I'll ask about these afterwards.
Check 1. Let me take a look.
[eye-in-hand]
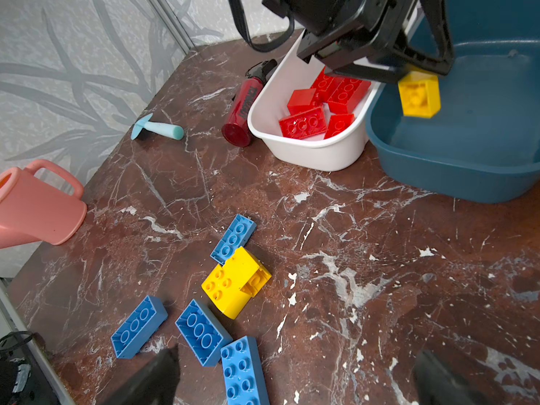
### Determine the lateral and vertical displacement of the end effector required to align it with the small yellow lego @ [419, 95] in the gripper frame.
Right: 5.0 inches / up: 3.2 inches

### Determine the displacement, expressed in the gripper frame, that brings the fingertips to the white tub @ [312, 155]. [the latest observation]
Right: 1.0 inches / up: 0.8 inches / forward: 9.0 inches

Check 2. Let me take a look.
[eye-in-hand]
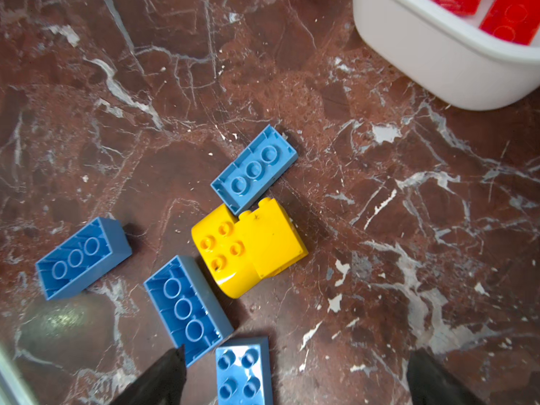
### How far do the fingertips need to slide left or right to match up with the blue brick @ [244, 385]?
Left: 1.1 inches

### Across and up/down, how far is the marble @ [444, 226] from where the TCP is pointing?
Right: 4.2 inches / up: 0.3 inches

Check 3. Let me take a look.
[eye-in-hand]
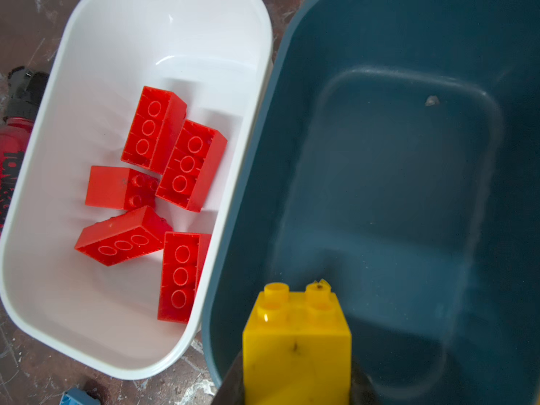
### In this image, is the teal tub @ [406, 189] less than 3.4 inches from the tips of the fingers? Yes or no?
No

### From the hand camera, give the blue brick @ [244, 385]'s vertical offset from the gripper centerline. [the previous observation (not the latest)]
Down: 2.7 inches

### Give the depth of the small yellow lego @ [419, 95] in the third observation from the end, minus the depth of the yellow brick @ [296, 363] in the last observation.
6.6 inches

